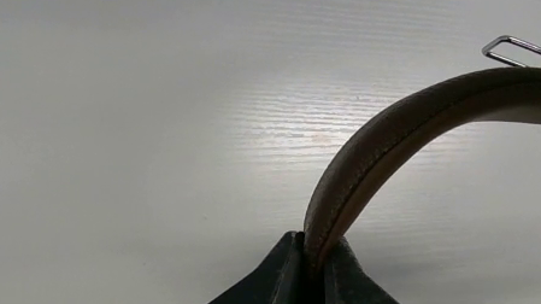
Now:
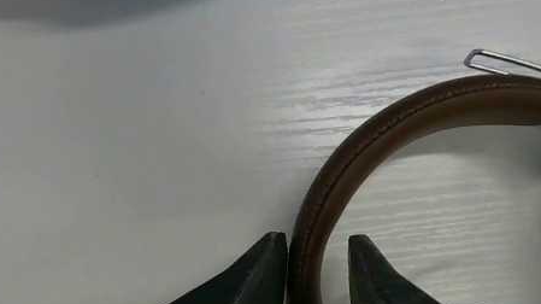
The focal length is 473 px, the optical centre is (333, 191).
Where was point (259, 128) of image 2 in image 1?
out of view
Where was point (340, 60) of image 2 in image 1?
out of view
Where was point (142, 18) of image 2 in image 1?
out of view
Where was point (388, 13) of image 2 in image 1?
out of view
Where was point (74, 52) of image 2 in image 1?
out of view
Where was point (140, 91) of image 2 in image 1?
out of view
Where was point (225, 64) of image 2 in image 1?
out of view
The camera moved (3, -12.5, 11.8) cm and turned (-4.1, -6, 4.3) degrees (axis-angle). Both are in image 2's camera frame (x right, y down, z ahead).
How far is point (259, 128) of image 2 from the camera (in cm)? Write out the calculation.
Same point in image 1: out of view, so can't triangulate
Depth by eye ≈ 17.5 cm
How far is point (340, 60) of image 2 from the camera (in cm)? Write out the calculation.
Same point in image 1: out of view, so can't triangulate
Depth by eye ≈ 18.1 cm
